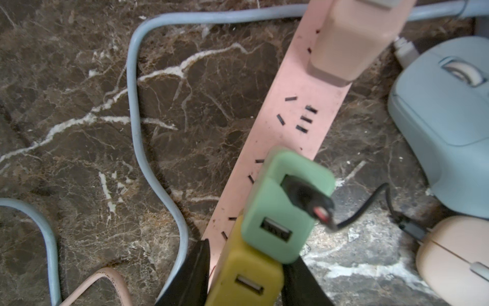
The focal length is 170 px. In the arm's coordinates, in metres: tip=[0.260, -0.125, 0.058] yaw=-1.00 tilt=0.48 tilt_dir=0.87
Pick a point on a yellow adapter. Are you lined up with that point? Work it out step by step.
Yellow adapter: pixel (245, 281)
Where the gripper would land: (242, 250)
Offset right in the image ≈ 0.005 m
Offset up in the image ≈ 0.003 m
Image right, in the arm's axes = (cos(yaw), sin(yaw)) = (cos(-1.00), sin(-1.00)) = (0.540, -0.841)
Image up, in the arm's axes = (-sin(yaw), cos(yaw)) = (0.841, 0.540)
Move = offset right × image right + offset up × image up = 0.005 × (0.540, -0.841) + 0.003 × (0.841, 0.540) = (0.005, -0.003) m
Target = tip + move = (0.260, -0.125) + (0.005, -0.003) = (0.265, -0.128) m
Distance to move = √(0.005² + (-0.003)²) = 0.006 m
Lined up (within 0.02 m)? 0.006 < 0.02, so yes
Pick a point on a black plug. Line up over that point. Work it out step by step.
Black plug: pixel (304, 196)
Where the gripper would land: (242, 250)
Offset right in the image ≈ 0.025 m
Offset up in the image ≈ 0.037 m
Image right, in the arm's axes = (cos(yaw), sin(yaw)) = (cos(-1.00), sin(-1.00)) = (0.540, -0.841)
Image up, in the arm's axes = (-sin(yaw), cos(yaw)) = (0.841, 0.540)
Move = offset right × image right + offset up × image up = 0.025 × (0.540, -0.841) + 0.037 × (0.841, 0.540) = (0.045, -0.001) m
Target = tip + move = (0.260, -0.125) + (0.045, -0.001) = (0.305, -0.126) m
Distance to move = √(0.045² + (-0.001)²) = 0.045 m
Lined up already (within 0.02 m)? 0.045 ≥ 0.02, so no
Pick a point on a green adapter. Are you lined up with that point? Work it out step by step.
Green adapter: pixel (281, 201)
Where the gripper would land: (242, 250)
Offset right in the image ≈ 0.019 m
Offset up in the image ≈ 0.033 m
Image right, in the arm's axes = (cos(yaw), sin(yaw)) = (cos(-1.00), sin(-1.00)) = (0.540, -0.841)
Image up, in the arm's axes = (-sin(yaw), cos(yaw)) = (0.841, 0.540)
Move = offset right × image right + offset up × image up = 0.019 × (0.540, -0.841) + 0.033 × (0.841, 0.540) = (0.038, 0.002) m
Target = tip + move = (0.260, -0.125) + (0.038, 0.002) = (0.298, -0.123) m
Distance to move = √(0.038² + 0.002²) = 0.038 m
Lined up (within 0.02 m)? 0.038 ≥ 0.02, so no
